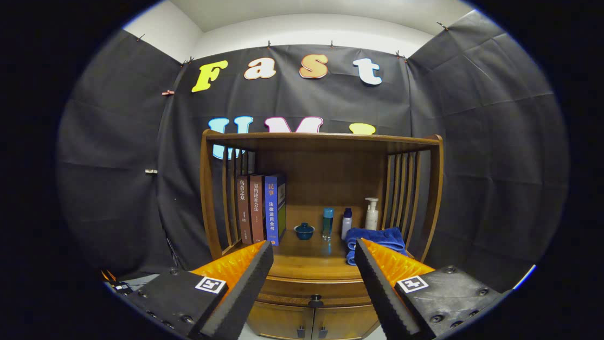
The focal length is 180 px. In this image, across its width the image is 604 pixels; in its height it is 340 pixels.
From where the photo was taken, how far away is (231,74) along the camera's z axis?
1.169 m

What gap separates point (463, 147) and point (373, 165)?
54.8 centimetres

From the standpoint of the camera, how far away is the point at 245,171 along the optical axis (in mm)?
620

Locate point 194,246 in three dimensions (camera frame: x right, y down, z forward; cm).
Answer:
(-87.7, 69.3, 110.6)

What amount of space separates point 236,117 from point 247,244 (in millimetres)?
964

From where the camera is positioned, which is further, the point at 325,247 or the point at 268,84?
the point at 268,84

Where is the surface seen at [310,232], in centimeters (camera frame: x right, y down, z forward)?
(2.9, 27.0, 63.3)

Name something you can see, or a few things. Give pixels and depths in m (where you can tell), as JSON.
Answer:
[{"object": "white ceiling", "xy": [310, 1]}, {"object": "wooden cabinet", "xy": [316, 288], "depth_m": 0.344}, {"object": "pump dispenser", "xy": [371, 213], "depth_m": 0.640}, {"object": "folded blue towel", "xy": [376, 238]}, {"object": "small teal lidded cup", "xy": [304, 231], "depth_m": 0.636}]

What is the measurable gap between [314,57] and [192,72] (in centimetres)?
113.7

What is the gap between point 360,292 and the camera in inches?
13.11

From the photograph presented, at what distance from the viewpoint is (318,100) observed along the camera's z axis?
3.687 feet

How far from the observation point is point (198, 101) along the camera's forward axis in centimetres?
114.5

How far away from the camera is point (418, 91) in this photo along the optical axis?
3.342 ft

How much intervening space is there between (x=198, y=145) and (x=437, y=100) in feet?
5.527

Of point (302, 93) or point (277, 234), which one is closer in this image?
point (277, 234)

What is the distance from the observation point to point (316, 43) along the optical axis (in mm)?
1230

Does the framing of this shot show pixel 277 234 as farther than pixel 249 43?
No

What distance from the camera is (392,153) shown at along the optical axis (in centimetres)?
59.3
